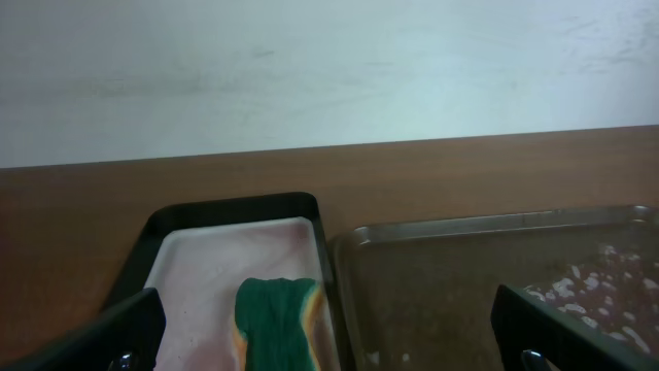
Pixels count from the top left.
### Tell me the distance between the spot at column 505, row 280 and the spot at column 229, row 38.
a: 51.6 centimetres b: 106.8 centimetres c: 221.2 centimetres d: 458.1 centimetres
a

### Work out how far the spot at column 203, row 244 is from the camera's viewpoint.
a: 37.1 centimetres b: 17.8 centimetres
a

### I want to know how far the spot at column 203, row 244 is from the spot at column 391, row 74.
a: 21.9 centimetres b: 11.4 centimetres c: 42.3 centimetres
c

